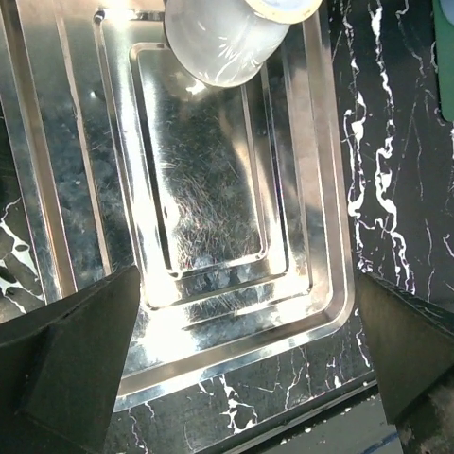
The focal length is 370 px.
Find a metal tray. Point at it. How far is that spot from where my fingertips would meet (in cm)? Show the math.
Where the fingertips would meet: at (250, 278), depth ≈ 14.9 cm
Metal tray: at (172, 175), depth ≈ 28.5 cm
Forward = object depth - fingertip depth = 28.5 - 14.9 = 13.6 cm
Right of the fingertips ≈ -6.2 cm
Down from the fingertips ≈ -6.2 cm
Straight-line distance = √(forward² + right² + down²) = √(13.6² + (-6.2)² + (-6.2)²) = 16.2 cm
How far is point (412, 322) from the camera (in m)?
0.099
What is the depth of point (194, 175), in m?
0.292
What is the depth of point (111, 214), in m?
0.267
